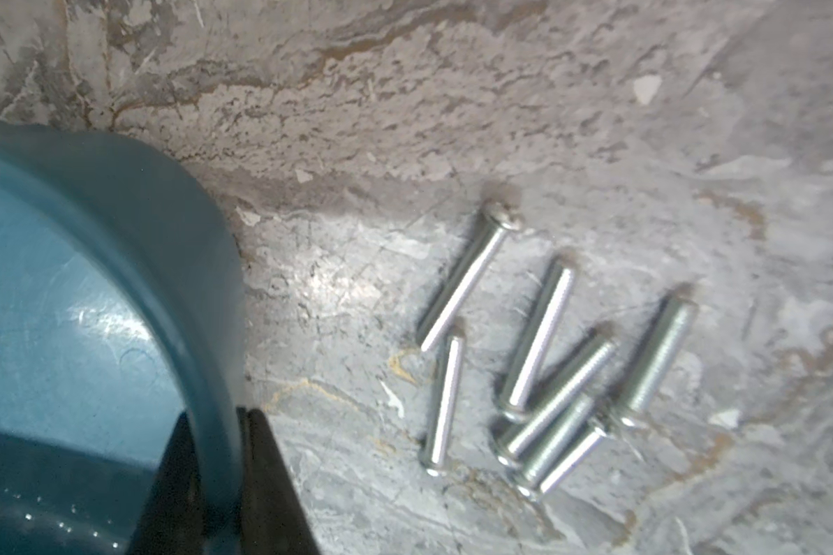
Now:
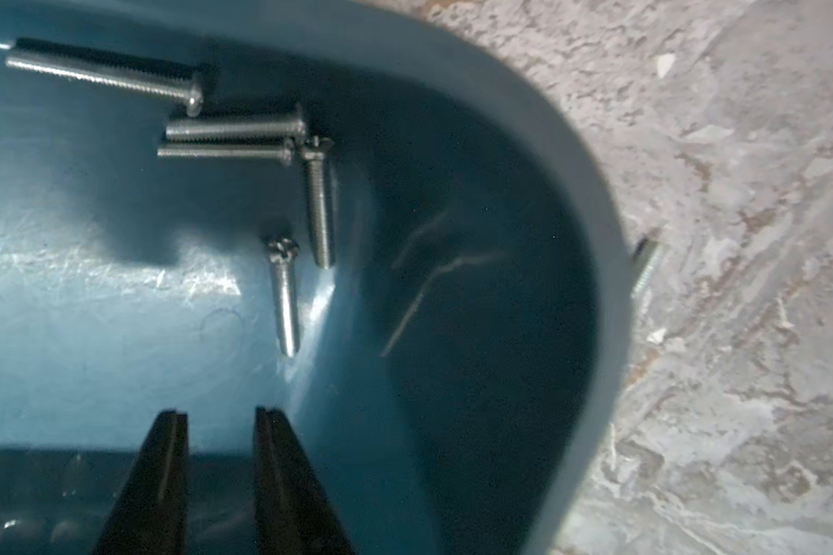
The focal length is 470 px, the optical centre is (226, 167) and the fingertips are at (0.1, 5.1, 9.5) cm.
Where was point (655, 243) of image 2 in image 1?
[683, 302]
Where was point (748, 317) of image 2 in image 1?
out of view
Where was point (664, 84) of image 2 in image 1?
[651, 112]
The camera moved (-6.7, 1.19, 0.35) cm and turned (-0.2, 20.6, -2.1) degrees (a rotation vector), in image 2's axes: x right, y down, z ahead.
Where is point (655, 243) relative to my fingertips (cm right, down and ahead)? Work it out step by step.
Match in image 1: (683, 302)
Lens distortion: small
Corrected for the turn = (683, 302) rotated by (0.2, -20.6, 2.1) degrees = (427, 282)
Shift in x = 427 - 655 = -228 px
Pixels from centre = 427 - 226 = 201 px
Depth = (focal length × move right - pixels from centre × move ahead) / shift = (470 × (-6.7) - 201 × 0.35) / (-228) = (-3149 - 70.35) / (-228) = -3219.35 / (-228) = 14.1 cm
Right of the camera ≈ 12.9 cm
Down from the camera ≈ 2.1 cm
Offset = (right, down, depth) - fingertips = (12.9, 2.1, 14.1) - (0.1, 5.1, 9.5) = (12.8, -3.0, 4.6) cm
Would the fingertips close on that exact spot? no
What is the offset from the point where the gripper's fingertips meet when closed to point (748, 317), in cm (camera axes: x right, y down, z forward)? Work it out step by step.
Match in image 1: out of view, so can't triangulate
Estimated depth ≈ 15.6 cm
Right of the camera ≈ 17.4 cm
Down from the camera ≈ 4.7 cm
Offset = (right, down, depth) - fingertips = (17.4, 4.7, 15.6) - (0.1, 5.1, 9.5) = (17.3, -0.4, 6.1) cm
Would the fingertips close on that exact spot? no
